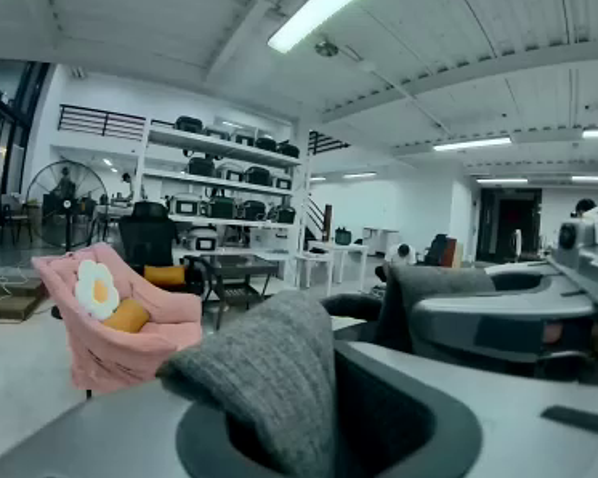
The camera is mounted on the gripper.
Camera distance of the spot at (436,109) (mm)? About 2927 mm.
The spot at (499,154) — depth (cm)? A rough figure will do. The depth is 399 cm.
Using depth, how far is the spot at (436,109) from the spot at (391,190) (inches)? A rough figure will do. It's about 108 in.
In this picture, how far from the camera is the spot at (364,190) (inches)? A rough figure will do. 239 in from the camera.
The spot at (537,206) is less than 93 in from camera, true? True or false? false
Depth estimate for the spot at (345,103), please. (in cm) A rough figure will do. I'd estimate 329 cm.
